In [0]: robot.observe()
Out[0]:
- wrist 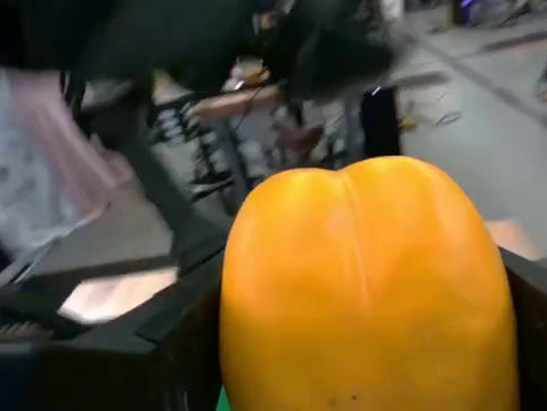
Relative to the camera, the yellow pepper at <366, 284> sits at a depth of 7 cm.
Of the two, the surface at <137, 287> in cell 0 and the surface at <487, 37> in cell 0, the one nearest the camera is the surface at <137, 287> in cell 0.
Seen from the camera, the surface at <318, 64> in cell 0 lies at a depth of 17 cm.
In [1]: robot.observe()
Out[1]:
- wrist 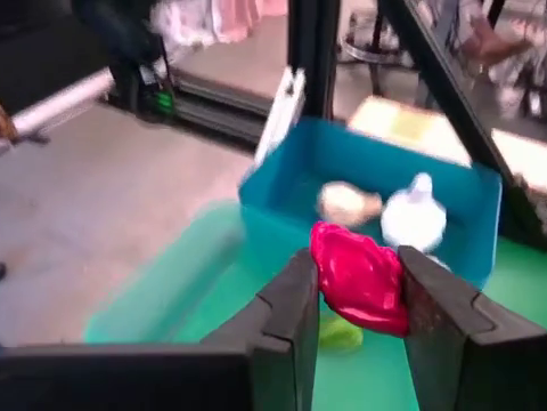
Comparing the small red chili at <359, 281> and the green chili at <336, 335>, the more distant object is the green chili.
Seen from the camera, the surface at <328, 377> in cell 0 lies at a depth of 7 cm.
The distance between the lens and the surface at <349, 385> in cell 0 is 7 cm.
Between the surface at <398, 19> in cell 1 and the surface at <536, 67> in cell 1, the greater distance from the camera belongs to the surface at <536, 67> in cell 1.
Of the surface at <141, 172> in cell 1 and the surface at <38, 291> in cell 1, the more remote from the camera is the surface at <141, 172> in cell 1.
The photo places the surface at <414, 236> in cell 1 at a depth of 29 cm.
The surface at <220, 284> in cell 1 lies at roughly 29 cm from the camera.
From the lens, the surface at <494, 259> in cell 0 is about 7 cm away.
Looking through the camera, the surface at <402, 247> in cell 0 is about 7 cm away.
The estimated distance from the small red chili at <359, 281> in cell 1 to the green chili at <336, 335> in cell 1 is 17 cm.
